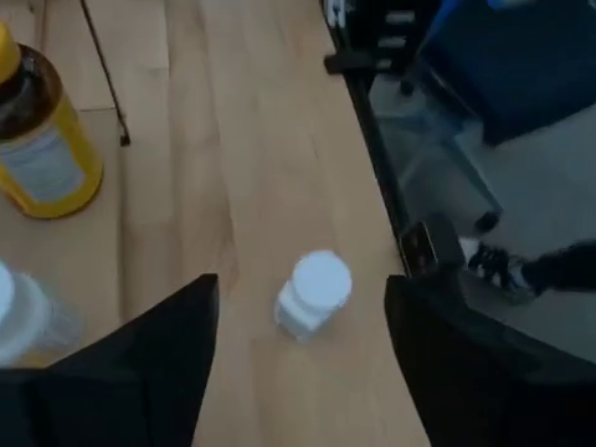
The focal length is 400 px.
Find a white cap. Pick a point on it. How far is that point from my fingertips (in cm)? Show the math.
Where the fingertips would meet: at (309, 297), depth: about 11.0 cm
White cap: at (320, 277), depth: about 26.7 cm
Ahead = object depth - fingertip depth = 26.7 - 11.0 = 15.7 cm
Right of the fingertips: about 2.2 cm
Down from the fingertips: about 1.4 cm
Distance = sqrt(ahead^2 + right^2 + down^2) = sqrt(15.7^2 + 2.2^2 + 1.4^2) = 15.9 cm
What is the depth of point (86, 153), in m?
0.28
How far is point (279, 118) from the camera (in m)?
0.42
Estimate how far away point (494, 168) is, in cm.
141.1
